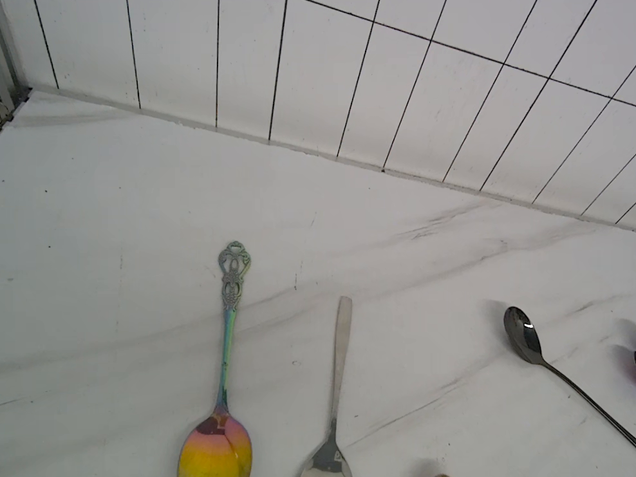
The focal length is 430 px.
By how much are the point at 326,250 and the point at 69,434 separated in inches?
8.90

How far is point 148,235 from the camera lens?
1.216 ft

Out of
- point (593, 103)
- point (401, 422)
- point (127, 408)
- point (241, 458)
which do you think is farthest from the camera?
point (593, 103)

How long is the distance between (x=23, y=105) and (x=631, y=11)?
0.557 meters

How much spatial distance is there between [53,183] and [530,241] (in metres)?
0.465

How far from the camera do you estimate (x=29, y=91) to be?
0.469 metres

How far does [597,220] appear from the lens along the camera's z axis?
0.533 metres

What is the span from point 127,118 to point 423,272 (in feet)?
1.030

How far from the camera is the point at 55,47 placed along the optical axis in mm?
438

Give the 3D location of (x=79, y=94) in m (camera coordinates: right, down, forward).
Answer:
(-0.230, -0.131, 0.467)

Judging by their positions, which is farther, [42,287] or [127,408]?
[42,287]

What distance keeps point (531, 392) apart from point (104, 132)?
0.439 meters

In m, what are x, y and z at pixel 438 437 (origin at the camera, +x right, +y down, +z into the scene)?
(0.093, 0.142, 0.312)

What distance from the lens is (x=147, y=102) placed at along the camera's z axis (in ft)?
1.534

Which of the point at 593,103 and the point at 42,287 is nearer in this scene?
the point at 42,287

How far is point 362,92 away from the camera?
436 mm

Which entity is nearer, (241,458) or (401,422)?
(241,458)

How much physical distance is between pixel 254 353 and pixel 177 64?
0.270 meters

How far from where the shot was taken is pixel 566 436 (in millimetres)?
332

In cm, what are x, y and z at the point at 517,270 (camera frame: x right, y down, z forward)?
(21.3, 3.3, 43.9)

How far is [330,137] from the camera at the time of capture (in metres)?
0.473

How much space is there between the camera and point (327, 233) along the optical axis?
0.412m

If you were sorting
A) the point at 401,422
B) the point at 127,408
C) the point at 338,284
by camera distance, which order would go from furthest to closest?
the point at 338,284
the point at 401,422
the point at 127,408
